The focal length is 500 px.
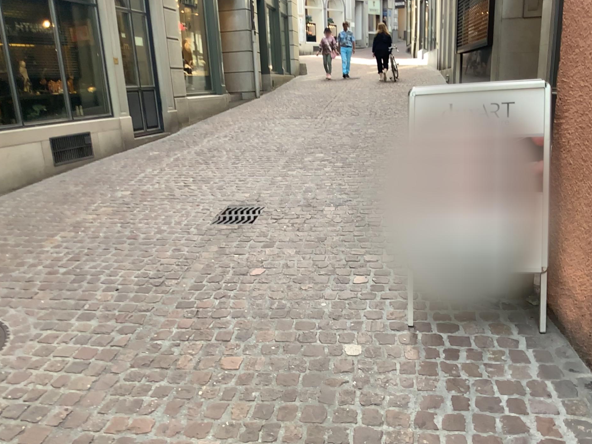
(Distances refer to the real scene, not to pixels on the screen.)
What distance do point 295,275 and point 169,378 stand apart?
109cm

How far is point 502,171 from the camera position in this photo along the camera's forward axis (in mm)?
2371

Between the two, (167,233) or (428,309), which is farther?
(167,233)

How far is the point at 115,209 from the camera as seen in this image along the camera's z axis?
4.62m

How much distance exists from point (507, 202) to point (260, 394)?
1.42 meters

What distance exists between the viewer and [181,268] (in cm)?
336

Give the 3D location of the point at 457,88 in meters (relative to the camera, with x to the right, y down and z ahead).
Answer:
(0.75, -0.63, 2.37)

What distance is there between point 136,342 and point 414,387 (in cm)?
140

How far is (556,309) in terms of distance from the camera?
7.62 feet

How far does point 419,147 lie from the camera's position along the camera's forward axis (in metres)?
2.45

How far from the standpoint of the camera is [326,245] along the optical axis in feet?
11.7

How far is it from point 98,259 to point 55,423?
166cm

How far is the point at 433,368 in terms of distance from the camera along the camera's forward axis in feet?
7.14

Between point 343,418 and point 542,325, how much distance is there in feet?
3.54

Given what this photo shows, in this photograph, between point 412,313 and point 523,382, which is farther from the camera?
point 412,313

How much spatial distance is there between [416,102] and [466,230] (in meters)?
0.67

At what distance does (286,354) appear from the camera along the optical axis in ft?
7.78

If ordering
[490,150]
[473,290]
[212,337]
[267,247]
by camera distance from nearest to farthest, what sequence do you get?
[490,150]
[212,337]
[473,290]
[267,247]

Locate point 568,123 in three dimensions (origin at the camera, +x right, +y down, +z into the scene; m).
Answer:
(1.17, -0.42, 2.17)

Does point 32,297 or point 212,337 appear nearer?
point 212,337

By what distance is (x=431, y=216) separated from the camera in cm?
246

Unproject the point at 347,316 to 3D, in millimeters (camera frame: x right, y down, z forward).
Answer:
(272, 495, 2640)

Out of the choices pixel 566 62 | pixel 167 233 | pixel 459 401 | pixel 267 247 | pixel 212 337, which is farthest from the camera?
pixel 167 233
